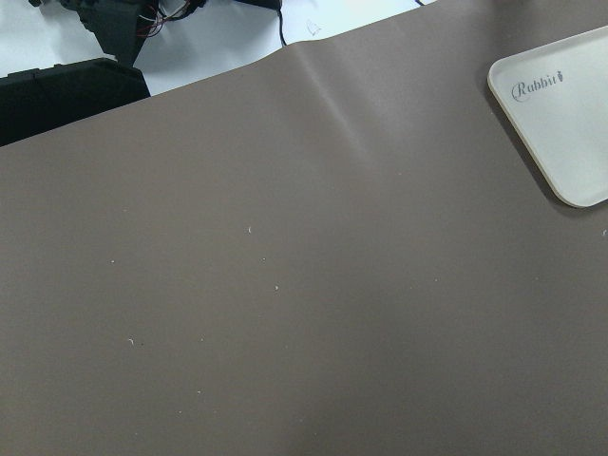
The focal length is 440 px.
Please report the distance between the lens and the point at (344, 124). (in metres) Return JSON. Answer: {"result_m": 0.542}
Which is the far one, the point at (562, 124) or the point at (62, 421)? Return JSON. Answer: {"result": "point at (562, 124)"}
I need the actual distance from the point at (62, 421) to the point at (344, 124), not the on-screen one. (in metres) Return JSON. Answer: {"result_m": 0.434}
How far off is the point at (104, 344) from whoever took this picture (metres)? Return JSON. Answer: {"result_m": 0.438}
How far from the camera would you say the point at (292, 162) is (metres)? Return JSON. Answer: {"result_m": 0.520}
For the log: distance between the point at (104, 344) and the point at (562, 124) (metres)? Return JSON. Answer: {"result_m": 0.602}
